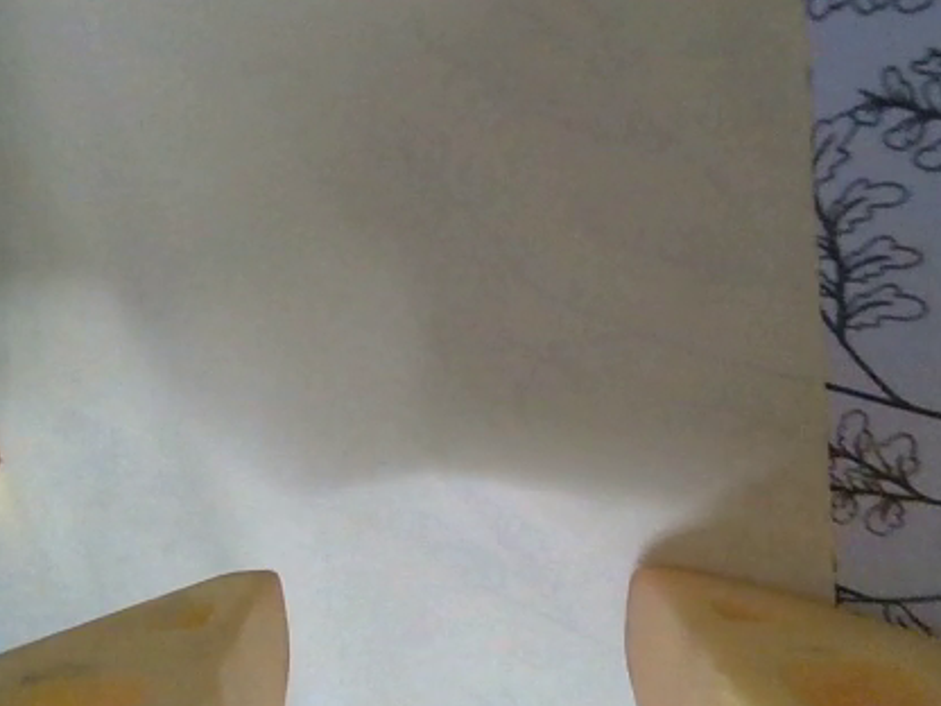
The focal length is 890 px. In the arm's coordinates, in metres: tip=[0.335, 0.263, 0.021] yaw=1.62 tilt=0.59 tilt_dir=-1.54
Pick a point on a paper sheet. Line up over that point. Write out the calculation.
Paper sheet: at (299, 114)
Going straight down, the gripper lands at: (509, 558)
Offset right in the picture ≈ -0.025 m
Offset up in the picture ≈ 0.049 m
Picture right, in the arm's axes = (cos(yaw), sin(yaw)) = (cos(1.62), sin(1.62)) = (-0.049, 0.999)
Picture up, in the arm's axes = (-sin(yaw), cos(yaw)) = (-0.999, -0.049)
Move = offset right × picture right + offset up × picture up = -0.025 × (-0.049, 0.999) + 0.049 × (-0.999, -0.049) = (-0.048, -0.027) m
Target = tip + move = (0.335, 0.263) + (-0.048, -0.027) = (0.287, 0.236) m
Length of the move = √((-0.048)² + (-0.027)²) = 0.055 m
Lined up before moving (within 0.02 m)? 0.055 ≥ 0.02, so no
